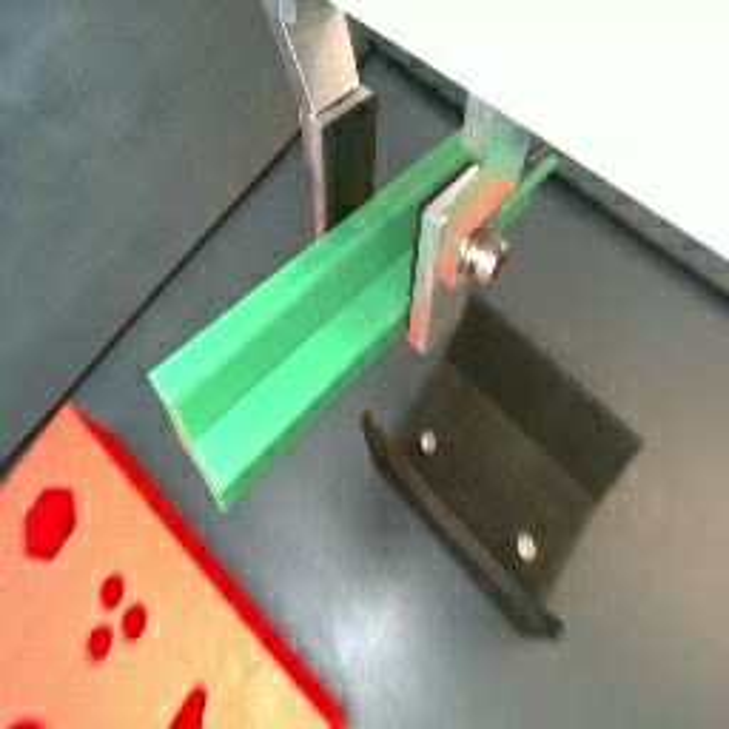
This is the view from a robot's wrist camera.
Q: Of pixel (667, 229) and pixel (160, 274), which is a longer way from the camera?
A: pixel (160, 274)
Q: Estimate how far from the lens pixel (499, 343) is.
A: about 288 mm
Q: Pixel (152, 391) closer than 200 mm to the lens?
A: no
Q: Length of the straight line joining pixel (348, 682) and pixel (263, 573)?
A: about 74 mm
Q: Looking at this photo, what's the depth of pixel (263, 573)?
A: about 293 mm
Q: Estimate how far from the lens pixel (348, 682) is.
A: about 267 mm
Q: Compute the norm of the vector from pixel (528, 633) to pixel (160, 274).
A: about 329 mm
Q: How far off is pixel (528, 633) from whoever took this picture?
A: about 247 mm
